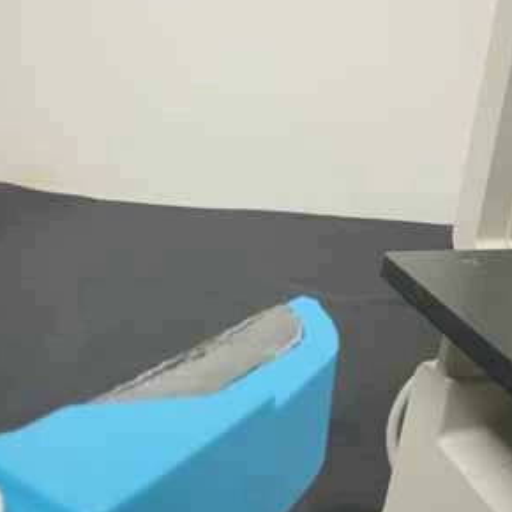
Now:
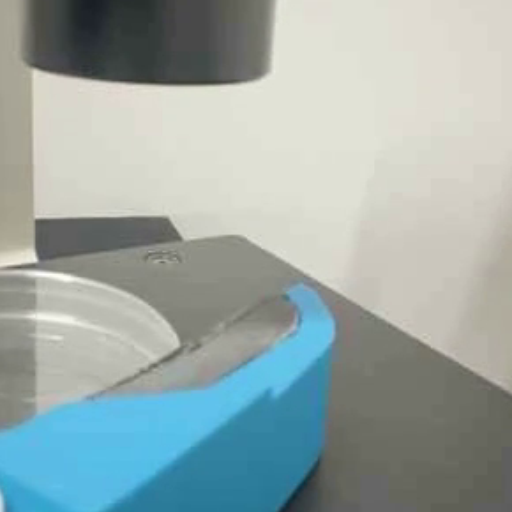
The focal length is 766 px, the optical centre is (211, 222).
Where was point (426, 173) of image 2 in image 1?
out of view
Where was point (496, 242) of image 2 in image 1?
out of view
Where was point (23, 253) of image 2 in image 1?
out of view
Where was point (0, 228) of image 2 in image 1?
out of view
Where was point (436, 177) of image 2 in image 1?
out of view
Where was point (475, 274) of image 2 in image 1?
out of view
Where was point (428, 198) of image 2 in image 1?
out of view
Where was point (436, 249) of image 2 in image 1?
out of view
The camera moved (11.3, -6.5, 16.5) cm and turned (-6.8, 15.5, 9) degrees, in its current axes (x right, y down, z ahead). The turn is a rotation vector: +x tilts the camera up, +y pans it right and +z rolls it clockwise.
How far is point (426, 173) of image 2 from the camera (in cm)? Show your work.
Same point in image 1: out of view, so can't triangulate
Depth: about 32.8 cm
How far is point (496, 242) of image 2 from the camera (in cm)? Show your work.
Same point in image 1: out of view, so can't triangulate
Depth: about 29.6 cm
